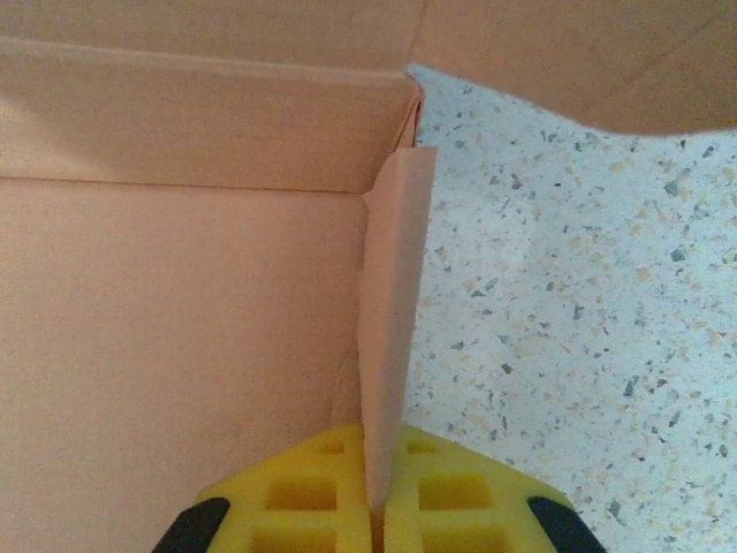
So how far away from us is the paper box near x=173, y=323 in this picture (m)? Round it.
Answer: 0.09 meters.
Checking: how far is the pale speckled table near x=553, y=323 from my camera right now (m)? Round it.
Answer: 0.11 meters.
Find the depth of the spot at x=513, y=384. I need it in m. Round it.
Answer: 0.11 meters.
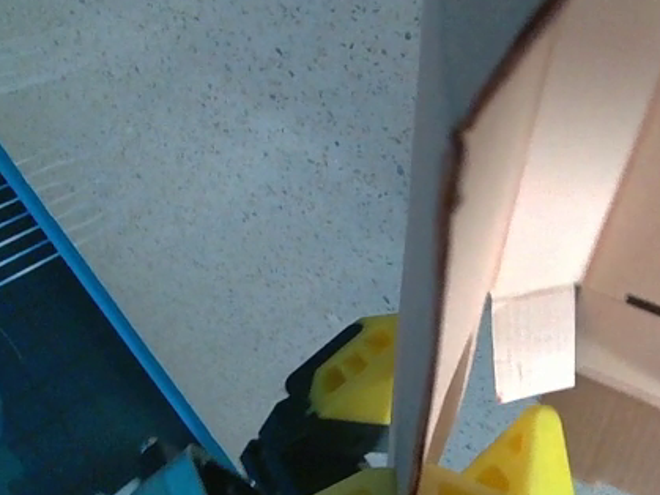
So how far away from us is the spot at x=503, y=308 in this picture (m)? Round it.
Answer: 0.23 meters.
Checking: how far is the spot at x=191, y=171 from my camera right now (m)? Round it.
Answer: 0.42 meters.
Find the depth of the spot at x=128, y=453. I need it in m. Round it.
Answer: 0.71 meters.
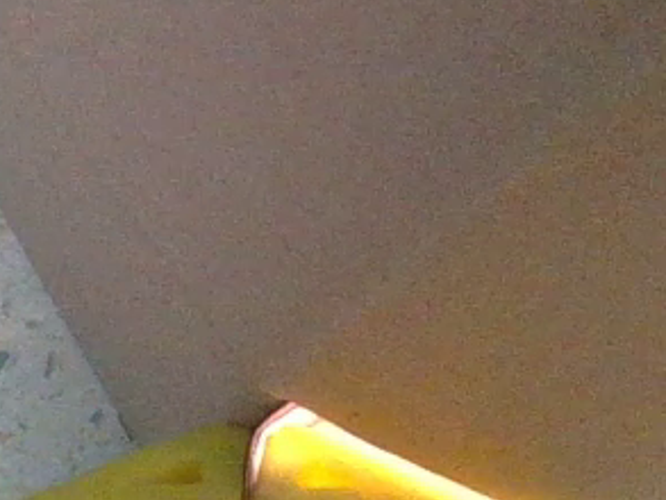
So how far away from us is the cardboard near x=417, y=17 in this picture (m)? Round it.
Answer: 0.05 meters.
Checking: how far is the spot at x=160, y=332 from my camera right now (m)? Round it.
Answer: 0.09 meters.
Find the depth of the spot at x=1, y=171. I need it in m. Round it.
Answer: 0.11 meters.
